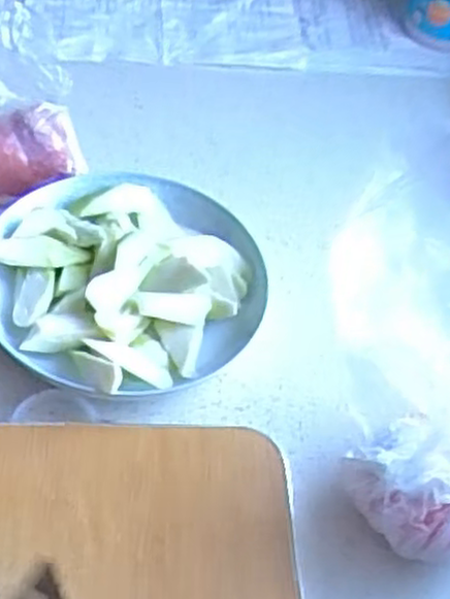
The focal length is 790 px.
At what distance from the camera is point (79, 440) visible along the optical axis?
1.532 feet

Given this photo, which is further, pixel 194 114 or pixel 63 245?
pixel 194 114

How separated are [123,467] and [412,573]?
7.25 inches

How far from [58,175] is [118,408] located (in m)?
0.19

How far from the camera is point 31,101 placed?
1.941 feet

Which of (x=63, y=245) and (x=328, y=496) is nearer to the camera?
(x=328, y=496)

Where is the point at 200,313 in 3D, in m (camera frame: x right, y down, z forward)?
(-0.017, 0.010, 0.531)

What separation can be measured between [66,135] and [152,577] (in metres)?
0.34

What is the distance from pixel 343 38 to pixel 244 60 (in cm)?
12.3

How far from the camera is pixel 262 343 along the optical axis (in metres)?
0.57

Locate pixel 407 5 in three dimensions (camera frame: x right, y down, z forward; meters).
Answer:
(0.181, -0.292, 0.849)

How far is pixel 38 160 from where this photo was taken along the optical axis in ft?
1.93

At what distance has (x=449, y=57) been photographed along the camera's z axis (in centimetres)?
83.8

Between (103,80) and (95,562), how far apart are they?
0.47 metres

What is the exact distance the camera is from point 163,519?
440mm

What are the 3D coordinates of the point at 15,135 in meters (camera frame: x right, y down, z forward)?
(-0.151, -0.117, 0.579)

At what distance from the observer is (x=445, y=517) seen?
0.40 metres

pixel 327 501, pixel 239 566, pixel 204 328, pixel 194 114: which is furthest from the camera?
pixel 194 114

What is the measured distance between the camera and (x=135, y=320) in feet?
1.71

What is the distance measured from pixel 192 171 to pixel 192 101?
0.12 meters

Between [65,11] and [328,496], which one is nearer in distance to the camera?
[328,496]

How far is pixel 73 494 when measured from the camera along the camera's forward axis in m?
0.45

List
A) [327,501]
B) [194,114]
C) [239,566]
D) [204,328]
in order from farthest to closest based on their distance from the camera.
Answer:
[194,114] → [204,328] → [327,501] → [239,566]
